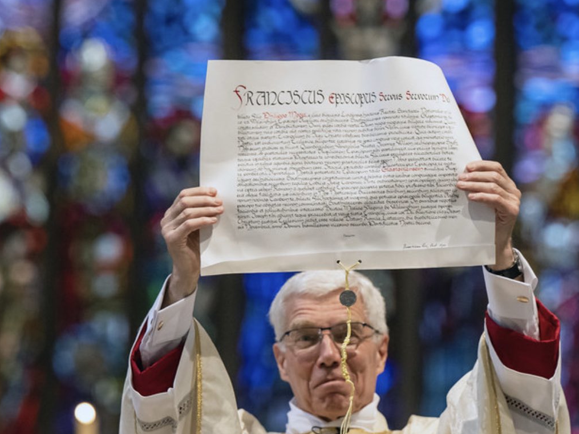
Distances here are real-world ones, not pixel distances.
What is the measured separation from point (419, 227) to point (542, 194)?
6.05 m

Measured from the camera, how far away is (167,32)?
1250 cm

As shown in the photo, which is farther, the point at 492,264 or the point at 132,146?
the point at 132,146

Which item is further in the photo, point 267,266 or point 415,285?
point 415,285

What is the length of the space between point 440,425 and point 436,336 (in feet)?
16.5

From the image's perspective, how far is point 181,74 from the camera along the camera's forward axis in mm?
12361

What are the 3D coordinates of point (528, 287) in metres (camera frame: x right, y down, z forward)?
(0.62, 0.18, 6.51)

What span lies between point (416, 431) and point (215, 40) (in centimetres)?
522

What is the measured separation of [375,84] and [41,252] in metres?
5.80

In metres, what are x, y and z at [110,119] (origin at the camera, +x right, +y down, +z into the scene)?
(-0.87, -0.47, 12.32)

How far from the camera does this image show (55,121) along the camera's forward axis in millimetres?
12230

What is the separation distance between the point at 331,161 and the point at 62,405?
573 centimetres

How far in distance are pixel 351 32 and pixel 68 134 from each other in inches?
58.3

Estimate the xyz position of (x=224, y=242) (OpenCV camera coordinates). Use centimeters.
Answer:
(-16, 6, 612)

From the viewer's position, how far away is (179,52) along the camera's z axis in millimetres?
12439

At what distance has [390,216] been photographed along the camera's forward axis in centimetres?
618

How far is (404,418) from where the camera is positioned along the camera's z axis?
37.8ft

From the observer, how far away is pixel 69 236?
12.1 meters

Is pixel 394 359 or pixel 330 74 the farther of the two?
pixel 394 359

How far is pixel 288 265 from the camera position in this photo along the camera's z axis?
20.1 ft

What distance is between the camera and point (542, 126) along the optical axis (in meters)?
12.3
